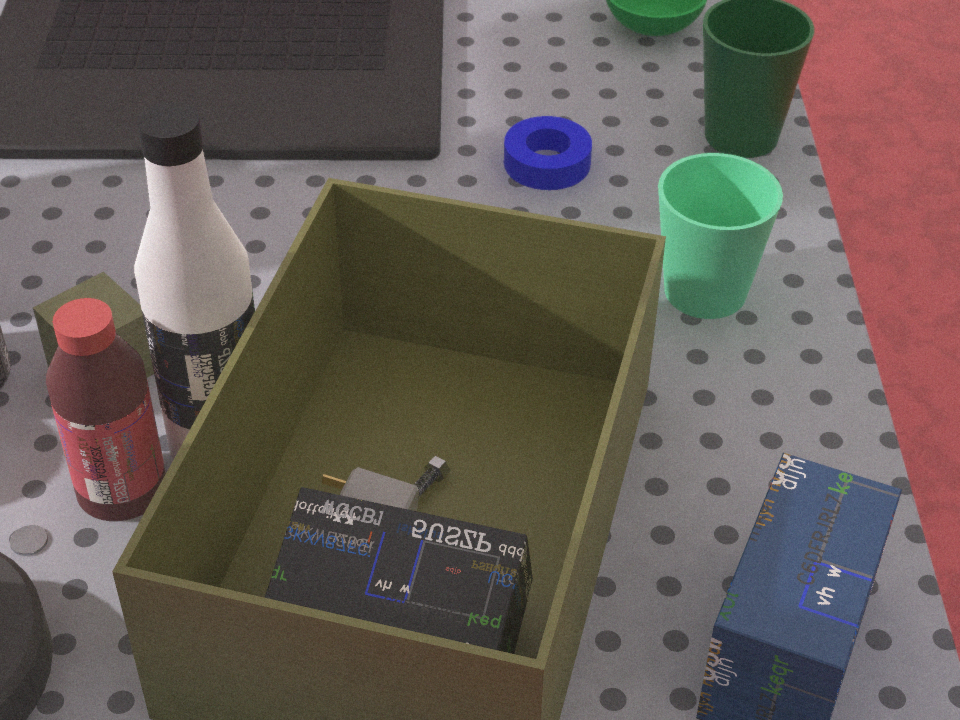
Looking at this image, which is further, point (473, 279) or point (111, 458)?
point (473, 279)

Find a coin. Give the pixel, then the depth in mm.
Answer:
(28, 540), 861 mm

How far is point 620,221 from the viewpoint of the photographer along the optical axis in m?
1.069

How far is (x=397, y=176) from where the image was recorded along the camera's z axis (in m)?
1.103

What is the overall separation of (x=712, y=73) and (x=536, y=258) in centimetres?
26.4

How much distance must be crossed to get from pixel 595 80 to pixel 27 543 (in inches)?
22.46

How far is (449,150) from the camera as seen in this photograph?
3.692 ft

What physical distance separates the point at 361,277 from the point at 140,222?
0.202 metres

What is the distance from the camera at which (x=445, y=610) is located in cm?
74.4

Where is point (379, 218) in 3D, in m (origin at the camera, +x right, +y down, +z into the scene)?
(-0.059, -0.083, 0.912)

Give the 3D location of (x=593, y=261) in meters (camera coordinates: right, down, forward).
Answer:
(0.065, -0.057, 0.891)

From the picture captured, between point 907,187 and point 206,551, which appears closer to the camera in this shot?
point 206,551

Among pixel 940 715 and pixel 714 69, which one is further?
pixel 714 69

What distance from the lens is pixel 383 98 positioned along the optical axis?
1.151m

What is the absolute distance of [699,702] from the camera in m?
0.774

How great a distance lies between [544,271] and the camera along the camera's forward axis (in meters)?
0.906

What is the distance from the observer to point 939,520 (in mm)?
1668

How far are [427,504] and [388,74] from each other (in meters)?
0.419
